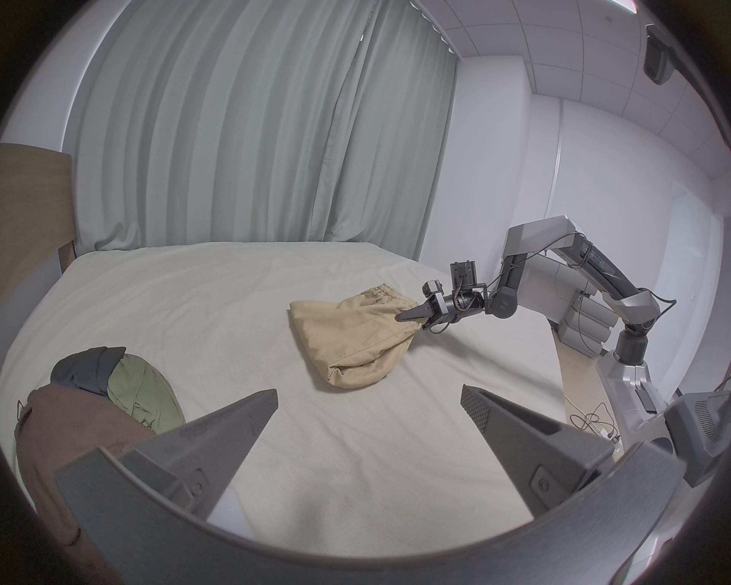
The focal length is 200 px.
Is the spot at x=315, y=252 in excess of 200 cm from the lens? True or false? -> false
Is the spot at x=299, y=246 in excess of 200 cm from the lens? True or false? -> false
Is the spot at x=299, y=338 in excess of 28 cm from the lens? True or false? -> true
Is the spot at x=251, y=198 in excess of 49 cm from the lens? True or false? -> true
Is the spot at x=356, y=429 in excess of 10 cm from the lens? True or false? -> true
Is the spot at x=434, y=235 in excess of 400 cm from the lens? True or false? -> false
